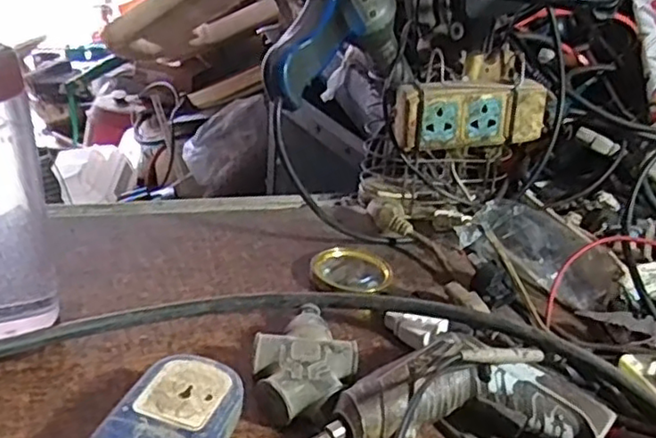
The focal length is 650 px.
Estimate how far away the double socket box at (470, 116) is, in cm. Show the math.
Edges: (393, 120), (546, 108)
Real span ≈ 13.9 cm
Span in pixels = sqrt((546 - 393)^2 + (120 - 108)^2) = 153 px
Distance from the camera = focal length * real span / span in pixels = 650 * 13.9 / 153 = 59.1 cm
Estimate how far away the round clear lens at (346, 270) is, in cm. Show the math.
Edges: (309, 268), (392, 272)
Real span ≈ 7.1 cm
Span in pixels = sqrt((392 - 309)^2 + (272 - 268)^2) = 83 px
Distance from the camera = focal length * real span / span in pixels = 650 * 7.1 / 83 = 55.6 cm
